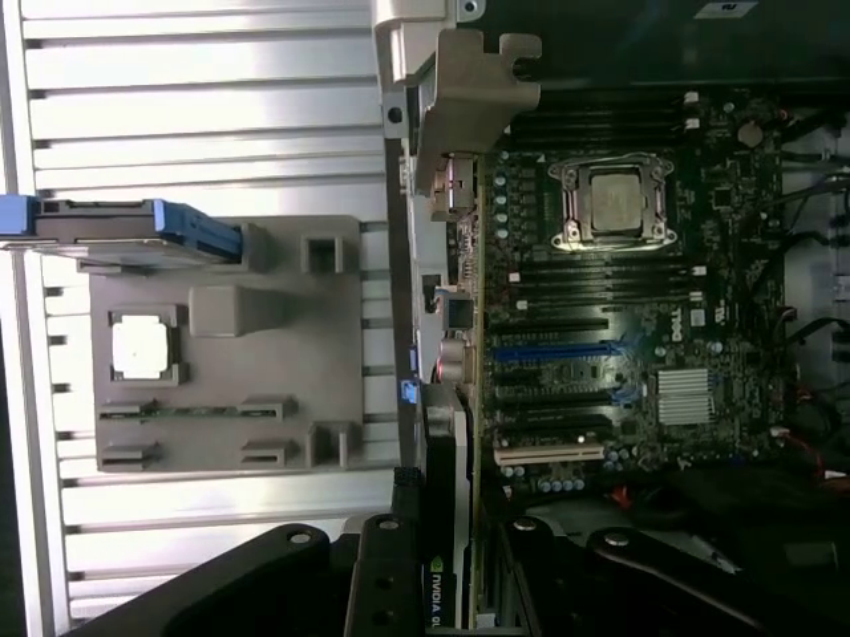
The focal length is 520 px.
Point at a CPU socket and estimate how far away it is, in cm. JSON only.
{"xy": [615, 212], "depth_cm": 41.2}
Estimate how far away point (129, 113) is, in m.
0.426
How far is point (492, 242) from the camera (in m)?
0.417
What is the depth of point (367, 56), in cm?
42.5
